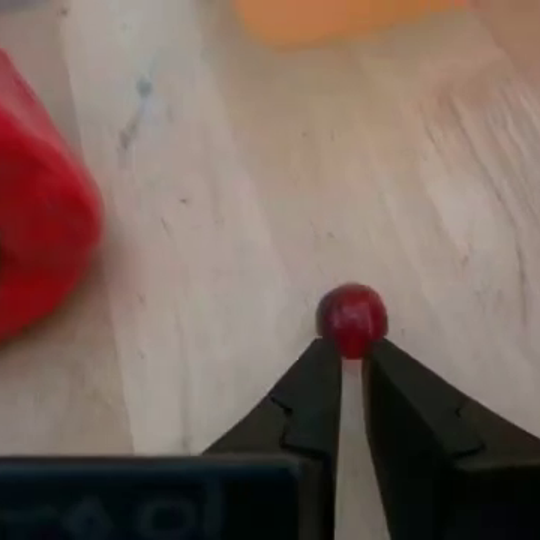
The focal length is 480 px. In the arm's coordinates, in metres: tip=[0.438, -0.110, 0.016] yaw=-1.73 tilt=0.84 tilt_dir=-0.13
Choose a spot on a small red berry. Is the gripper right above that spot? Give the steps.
Small red berry: at (353, 318)
Where the gripper would land: (347, 366)
Offset right in the image ≈ 0.002 m
Offset up in the image ≈ 0.008 m
Image right, in the arm's axes = (cos(yaw), sin(yaw)) = (cos(-1.73), sin(-1.73)) = (-0.159, -0.987)
Image up, in the arm's axes = (-sin(yaw), cos(yaw)) = (0.987, -0.159)
Move = offset right · image right + offset up · image up = 0.002 · (-0.159, -0.987) + 0.008 · (0.987, -0.159) = (0.008, -0.003) m
Goal = tip + move = (0.438, -0.110) + (0.008, -0.003) = (0.446, -0.113) m
Distance to move = √(0.008² + (-0.003)²) = 0.009 m
Lined up (within 0.02 m)? 0.009 < 0.02, so yes
